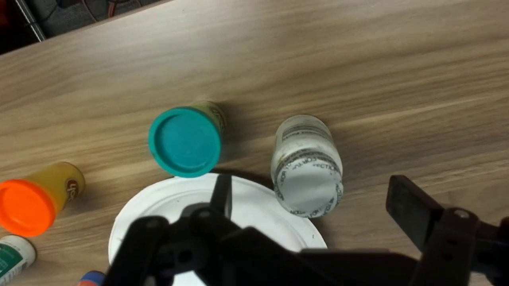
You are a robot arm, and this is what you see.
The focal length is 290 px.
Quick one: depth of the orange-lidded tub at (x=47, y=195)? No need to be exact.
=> 234 mm
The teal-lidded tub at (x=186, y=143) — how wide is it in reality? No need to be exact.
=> 51 mm
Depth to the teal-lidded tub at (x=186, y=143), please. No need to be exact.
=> 201 mm
